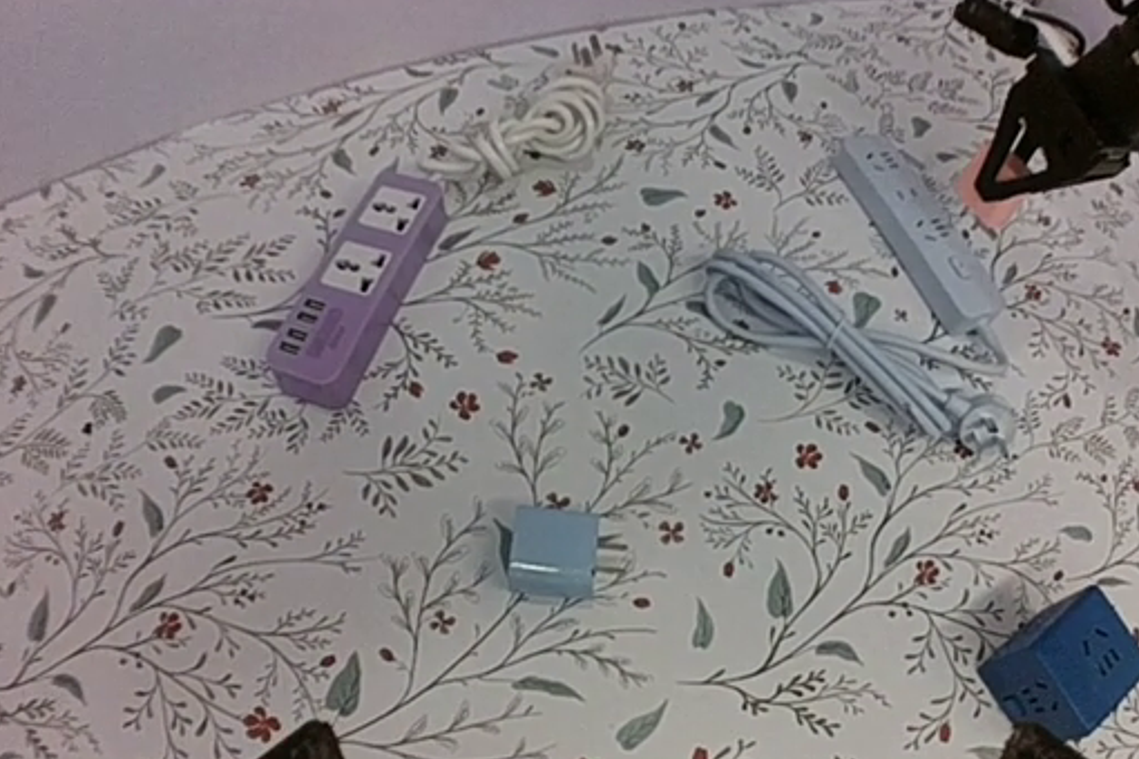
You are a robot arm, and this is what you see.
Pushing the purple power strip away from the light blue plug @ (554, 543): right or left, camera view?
left
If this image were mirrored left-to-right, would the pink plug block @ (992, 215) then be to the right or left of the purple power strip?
left
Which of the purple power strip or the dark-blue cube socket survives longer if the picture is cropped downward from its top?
the dark-blue cube socket
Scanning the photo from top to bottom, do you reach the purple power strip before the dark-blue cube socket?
yes
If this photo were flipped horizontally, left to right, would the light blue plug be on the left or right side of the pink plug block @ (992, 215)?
right
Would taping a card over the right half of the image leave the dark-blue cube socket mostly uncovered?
no
